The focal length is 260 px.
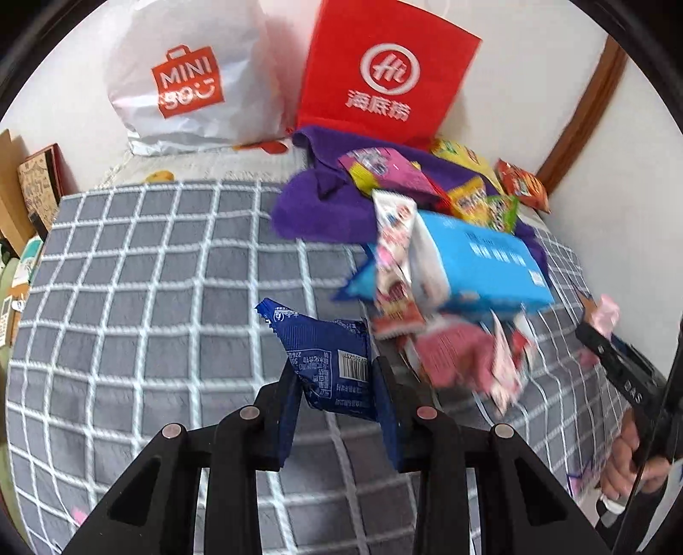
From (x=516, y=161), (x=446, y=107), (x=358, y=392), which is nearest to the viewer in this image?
(x=358, y=392)

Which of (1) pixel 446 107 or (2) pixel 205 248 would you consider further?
(1) pixel 446 107

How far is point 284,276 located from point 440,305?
4.77 inches

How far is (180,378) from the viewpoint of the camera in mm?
141

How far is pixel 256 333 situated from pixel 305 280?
60 mm

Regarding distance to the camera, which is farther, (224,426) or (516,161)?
(516,161)

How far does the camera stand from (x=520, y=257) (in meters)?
0.213

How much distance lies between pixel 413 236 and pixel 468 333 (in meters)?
0.100

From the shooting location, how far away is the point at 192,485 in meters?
0.052

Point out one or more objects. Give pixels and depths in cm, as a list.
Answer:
- tissue pack (483,265): 18.8 cm
- grey checked cover (150,278): 17.2 cm
- dark blue snack packet (327,354): 10.8 cm

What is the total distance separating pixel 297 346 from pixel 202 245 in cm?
15.0

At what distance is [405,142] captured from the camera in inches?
14.23

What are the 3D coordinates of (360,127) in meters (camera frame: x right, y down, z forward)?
(0.037, -0.258, 0.340)

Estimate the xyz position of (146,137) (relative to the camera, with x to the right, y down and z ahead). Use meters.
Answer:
(-0.268, -0.224, 0.244)

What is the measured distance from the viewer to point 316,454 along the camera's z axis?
0.135 m

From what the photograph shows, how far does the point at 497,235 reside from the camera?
8.75 inches

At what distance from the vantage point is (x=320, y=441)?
140 mm

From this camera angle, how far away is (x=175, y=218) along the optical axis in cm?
20.8
